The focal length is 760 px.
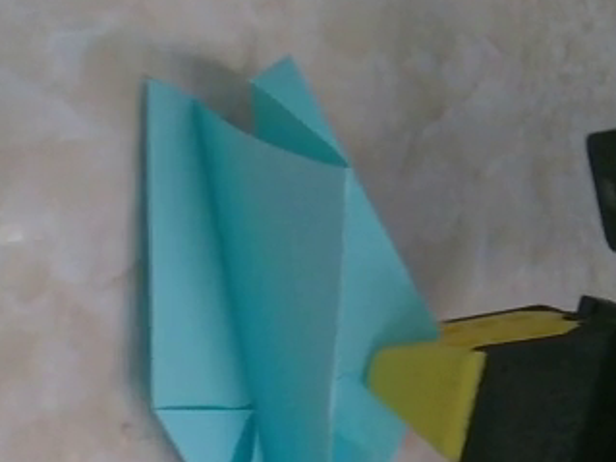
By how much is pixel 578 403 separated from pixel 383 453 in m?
0.061

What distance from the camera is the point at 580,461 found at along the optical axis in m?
0.220

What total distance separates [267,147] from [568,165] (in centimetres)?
33.4

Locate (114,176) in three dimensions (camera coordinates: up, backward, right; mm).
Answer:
(15, -207, -53)

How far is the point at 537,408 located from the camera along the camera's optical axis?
216mm

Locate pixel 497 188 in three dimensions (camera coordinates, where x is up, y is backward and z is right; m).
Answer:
(0.021, -0.417, 0.096)

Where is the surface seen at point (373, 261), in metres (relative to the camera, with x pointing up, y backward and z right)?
(-0.010, -0.233, 0.019)

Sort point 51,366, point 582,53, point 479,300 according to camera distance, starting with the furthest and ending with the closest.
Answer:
point 582,53
point 479,300
point 51,366

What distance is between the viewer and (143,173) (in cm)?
21.6

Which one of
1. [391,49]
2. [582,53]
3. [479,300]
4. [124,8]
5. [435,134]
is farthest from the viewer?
[582,53]

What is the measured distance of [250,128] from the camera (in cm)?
25.5

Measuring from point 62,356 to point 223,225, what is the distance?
0.069 metres

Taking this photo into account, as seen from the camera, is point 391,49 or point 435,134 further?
point 435,134

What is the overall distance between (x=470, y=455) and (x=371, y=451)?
39mm

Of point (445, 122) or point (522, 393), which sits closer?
point (522, 393)

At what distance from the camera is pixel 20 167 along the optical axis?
182mm

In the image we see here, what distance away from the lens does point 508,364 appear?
0.703 feet

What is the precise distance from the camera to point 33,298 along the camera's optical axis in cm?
18.3

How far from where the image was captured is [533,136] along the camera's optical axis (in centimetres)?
46.0

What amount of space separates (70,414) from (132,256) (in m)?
0.048

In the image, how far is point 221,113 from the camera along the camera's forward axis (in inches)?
9.60

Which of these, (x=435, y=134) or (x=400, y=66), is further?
(x=435, y=134)

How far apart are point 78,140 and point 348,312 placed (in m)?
0.094
